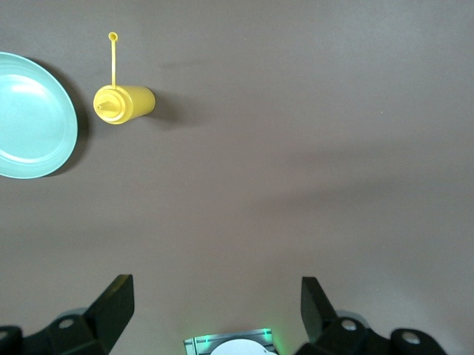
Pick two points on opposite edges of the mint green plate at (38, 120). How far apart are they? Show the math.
True size ≈ 18.0 cm
Edge pixels: (38, 65), (38, 176)
Apparent size = 176 − 65 = 111 px
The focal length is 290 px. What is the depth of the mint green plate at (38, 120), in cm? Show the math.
Depth = focal length × true size / apparent size = 290 × 18.0 / 111 = 47.0 cm
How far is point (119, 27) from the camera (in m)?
0.450
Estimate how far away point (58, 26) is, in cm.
44.4
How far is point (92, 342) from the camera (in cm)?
9.2
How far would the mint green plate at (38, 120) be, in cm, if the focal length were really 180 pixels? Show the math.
Depth = focal length × true size / apparent size = 180 × 18.0 / 111 = 29.2 cm
